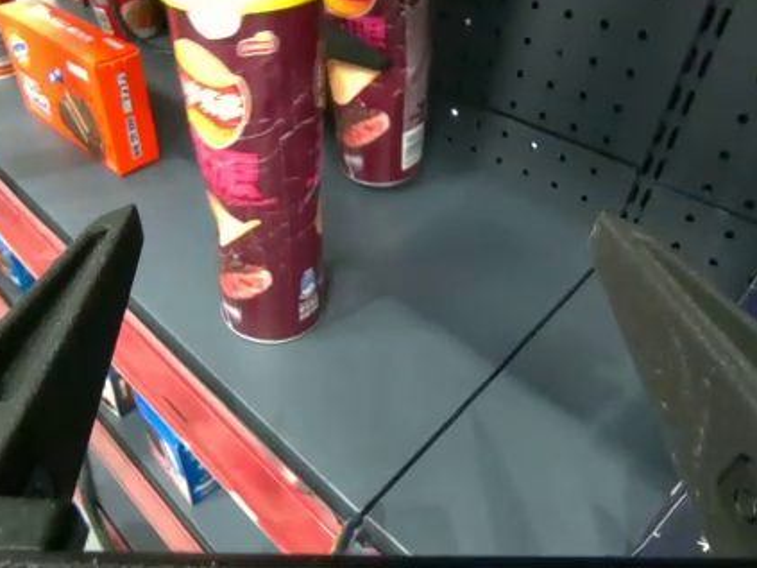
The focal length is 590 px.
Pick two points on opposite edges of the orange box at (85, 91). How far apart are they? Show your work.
Actual span ≈ 14.5 cm
Opposite edges: (59, 10), (112, 170)
Span in the image = sqrt((112 - 59)^2 + (170 - 10)^2) = 169 px
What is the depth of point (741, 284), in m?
0.38
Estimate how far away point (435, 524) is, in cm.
27.4
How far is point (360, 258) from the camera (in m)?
0.40
